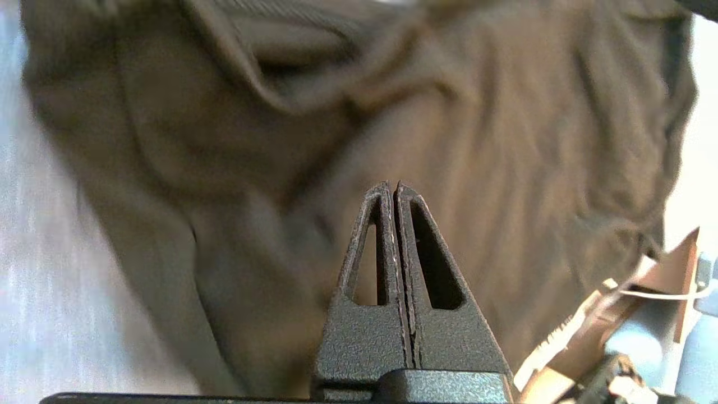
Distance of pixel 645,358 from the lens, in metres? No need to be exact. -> 1.03 m.
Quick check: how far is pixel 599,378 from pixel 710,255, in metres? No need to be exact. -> 0.71 m.
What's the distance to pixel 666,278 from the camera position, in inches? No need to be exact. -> 39 in.
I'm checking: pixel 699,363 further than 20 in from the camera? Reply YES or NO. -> YES.
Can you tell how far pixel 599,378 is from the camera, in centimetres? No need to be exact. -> 51 cm.
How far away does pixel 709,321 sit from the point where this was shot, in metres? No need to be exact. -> 1.02 m.
